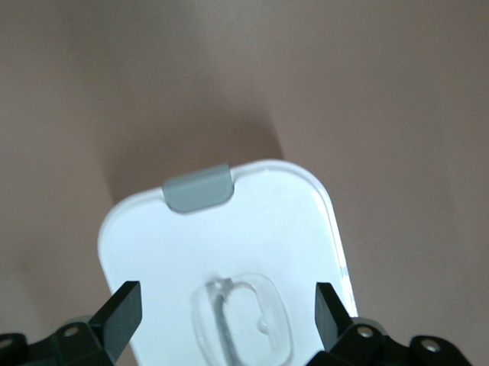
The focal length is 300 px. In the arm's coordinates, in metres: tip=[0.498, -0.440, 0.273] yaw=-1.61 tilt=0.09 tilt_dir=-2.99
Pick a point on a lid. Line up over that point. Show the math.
Lid: pixel (228, 248)
Spot straight below the gripper: (234, 229)
Offset right in the image ≈ -0.007 m
Offset up in the image ≈ -0.020 m
Image right, in the arm's axes = (cos(yaw), sin(yaw)) = (cos(-1.61), sin(-1.61)) = (-0.039, -0.999)
Image up, in the arm's axes = (-sin(yaw), cos(yaw)) = (0.999, -0.039)
Move = offset right × image right + offset up × image up = -0.007 × (-0.039, -0.999) + (-0.020) × (0.999, -0.039) = (-0.020, 0.008) m
New position = tip + move = (0.498, -0.440) + (-0.020, 0.008) = (0.478, -0.432) m
Distance to move = √((-0.020)² + 0.008²) = 0.022 m
Lined up before moving (within 0.02 m)? 0.022 ≥ 0.02, so no
